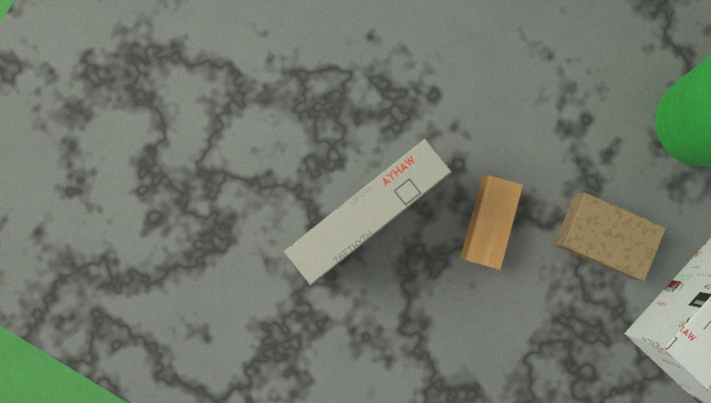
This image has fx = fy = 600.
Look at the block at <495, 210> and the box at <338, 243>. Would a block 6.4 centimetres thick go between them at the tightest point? no
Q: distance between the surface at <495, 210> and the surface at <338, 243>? roughly 11.9 centimetres
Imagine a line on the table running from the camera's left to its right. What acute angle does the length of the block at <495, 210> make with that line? roughly 74°
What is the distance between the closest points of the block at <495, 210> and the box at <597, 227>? roughly 3.7 centimetres
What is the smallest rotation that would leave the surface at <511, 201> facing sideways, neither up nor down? roughly 90°
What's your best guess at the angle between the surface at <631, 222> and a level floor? roughly 0°
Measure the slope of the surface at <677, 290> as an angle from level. roughly 90°
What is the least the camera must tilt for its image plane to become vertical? roughly 87°
